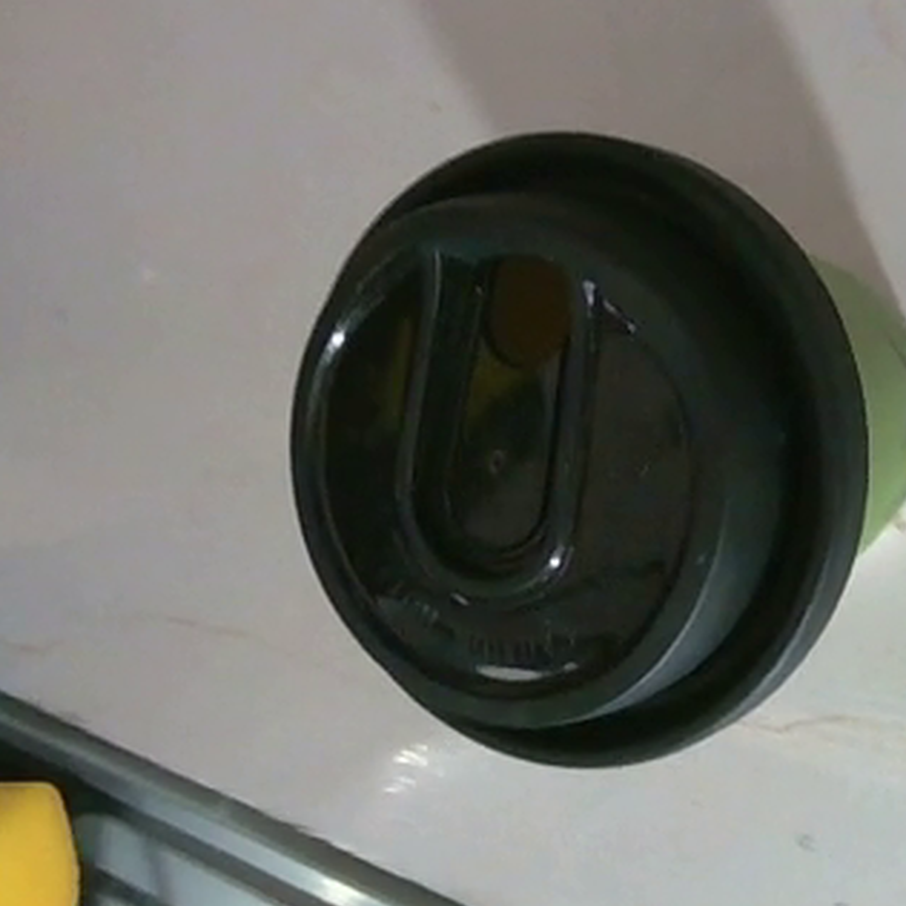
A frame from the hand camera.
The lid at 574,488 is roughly 8 centimeters across.
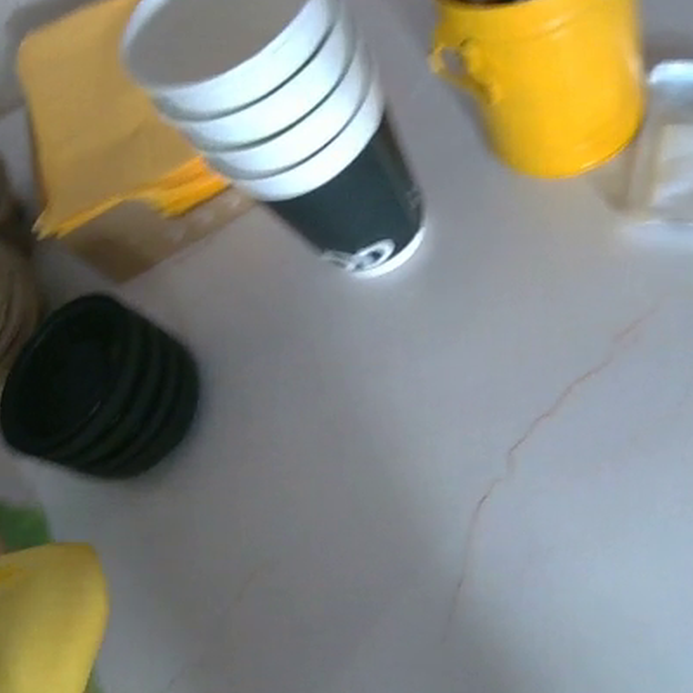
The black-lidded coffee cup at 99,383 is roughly 10 centimeters across.
